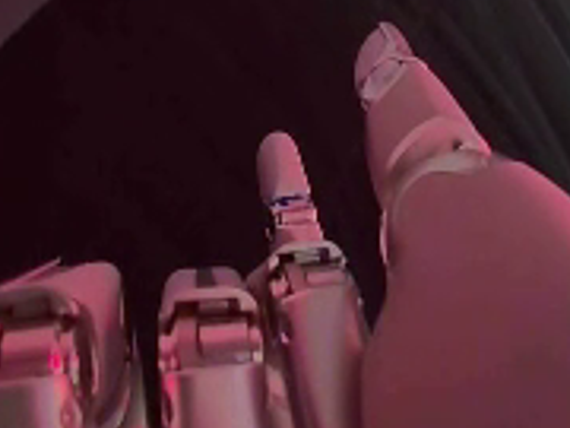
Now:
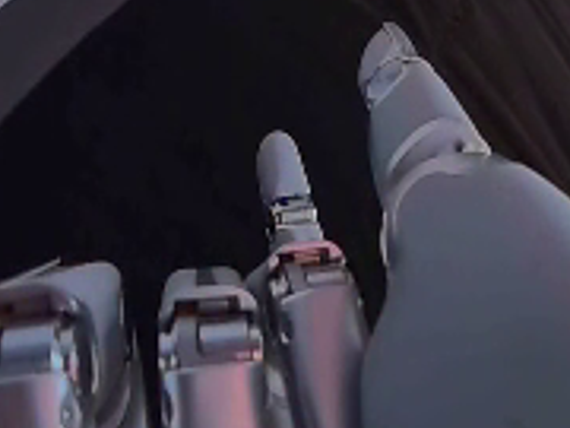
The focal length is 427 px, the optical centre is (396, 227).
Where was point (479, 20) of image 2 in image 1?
out of view
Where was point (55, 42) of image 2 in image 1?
out of view
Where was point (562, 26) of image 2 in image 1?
[555, 3]
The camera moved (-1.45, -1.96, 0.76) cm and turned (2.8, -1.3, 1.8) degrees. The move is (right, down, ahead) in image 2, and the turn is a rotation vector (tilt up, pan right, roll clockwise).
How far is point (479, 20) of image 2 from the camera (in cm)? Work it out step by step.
In image 1: out of view, so can't triangulate
Estimated depth ≈ 118.1 cm
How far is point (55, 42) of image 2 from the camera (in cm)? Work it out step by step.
In image 1: out of view, so can't triangulate
Estimated depth ≈ 23.7 cm
